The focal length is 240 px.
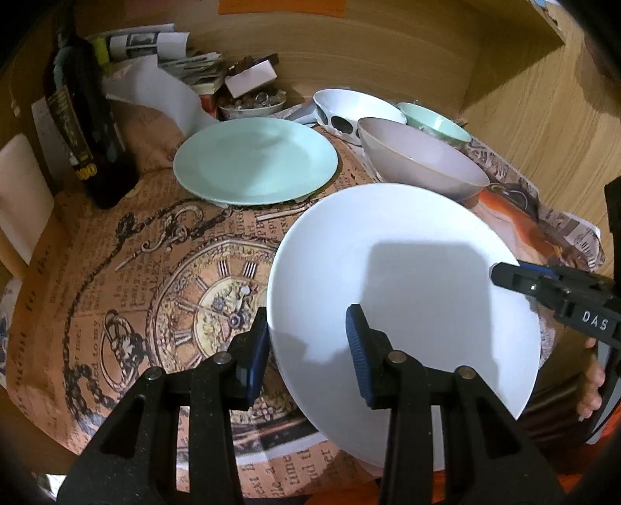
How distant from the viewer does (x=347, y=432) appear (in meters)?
0.080

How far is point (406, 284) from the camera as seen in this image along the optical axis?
0.151m

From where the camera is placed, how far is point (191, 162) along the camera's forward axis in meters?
0.229

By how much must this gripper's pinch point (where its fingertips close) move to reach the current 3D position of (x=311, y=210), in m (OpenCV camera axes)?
(0.002, -0.059, 0.015)

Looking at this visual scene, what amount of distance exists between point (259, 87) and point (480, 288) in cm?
37.7

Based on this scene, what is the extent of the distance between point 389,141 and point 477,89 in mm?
352

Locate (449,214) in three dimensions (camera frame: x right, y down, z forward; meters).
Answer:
(0.118, -0.029, 0.174)

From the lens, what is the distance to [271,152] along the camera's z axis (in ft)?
0.893

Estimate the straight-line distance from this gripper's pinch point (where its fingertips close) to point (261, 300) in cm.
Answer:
3.5

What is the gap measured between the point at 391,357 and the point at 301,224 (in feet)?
0.297

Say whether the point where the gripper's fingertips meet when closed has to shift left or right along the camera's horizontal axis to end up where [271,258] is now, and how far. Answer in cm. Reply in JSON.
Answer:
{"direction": "left", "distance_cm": 2.7}

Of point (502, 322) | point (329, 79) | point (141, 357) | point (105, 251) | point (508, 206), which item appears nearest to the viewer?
point (141, 357)

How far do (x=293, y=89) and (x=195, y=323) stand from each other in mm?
409

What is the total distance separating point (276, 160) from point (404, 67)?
0.350m

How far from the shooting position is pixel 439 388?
62mm

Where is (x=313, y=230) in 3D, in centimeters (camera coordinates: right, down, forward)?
(0.2, -1.1, 14.3)

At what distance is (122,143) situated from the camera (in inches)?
7.63

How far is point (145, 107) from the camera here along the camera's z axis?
19.6 cm

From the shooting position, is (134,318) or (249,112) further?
(249,112)

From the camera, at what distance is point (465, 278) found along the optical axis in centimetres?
15.6

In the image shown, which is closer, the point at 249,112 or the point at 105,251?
the point at 105,251

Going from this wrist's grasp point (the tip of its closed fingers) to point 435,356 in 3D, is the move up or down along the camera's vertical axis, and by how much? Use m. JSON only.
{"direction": "down", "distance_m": 0.031}

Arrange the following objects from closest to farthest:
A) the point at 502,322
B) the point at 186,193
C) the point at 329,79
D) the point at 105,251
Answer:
the point at 502,322, the point at 105,251, the point at 186,193, the point at 329,79

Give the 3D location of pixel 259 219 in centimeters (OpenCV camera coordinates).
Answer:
(-4.2, -2.6, 19.8)

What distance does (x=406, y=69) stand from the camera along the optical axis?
340 millimetres

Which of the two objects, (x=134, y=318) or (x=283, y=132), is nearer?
(x=134, y=318)
